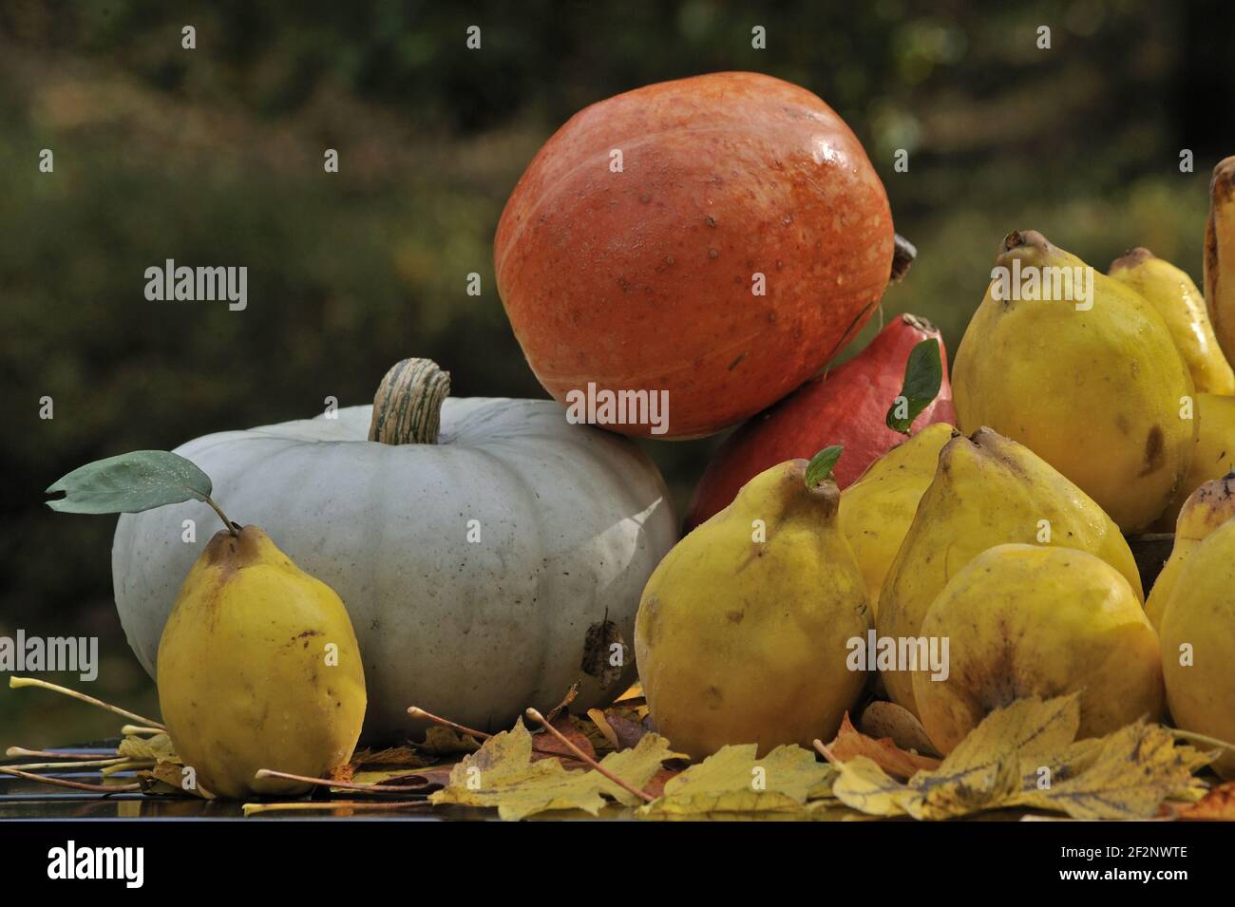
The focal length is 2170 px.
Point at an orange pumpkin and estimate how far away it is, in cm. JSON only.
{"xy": [694, 247], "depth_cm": 97.2}
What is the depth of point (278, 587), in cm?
82.0
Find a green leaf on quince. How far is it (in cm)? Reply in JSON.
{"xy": [130, 483], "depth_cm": 83.3}
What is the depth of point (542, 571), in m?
0.966
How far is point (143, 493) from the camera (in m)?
0.830
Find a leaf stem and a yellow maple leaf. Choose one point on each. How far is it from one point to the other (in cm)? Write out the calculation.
Leaf stem: pixel (337, 804), depth ≈ 78.8 cm
Yellow maple leaf: pixel (1033, 769), depth ≈ 72.2 cm
Gap in the image plane ≈ 24.0 cm
Depth gap = 78.8 - 72.2 = 6.6 cm
Total distance = sqrt(gap in the image plane^2 + depth gap^2) = sqrt(24.0^2 + 6.6^2) = 24.9 cm
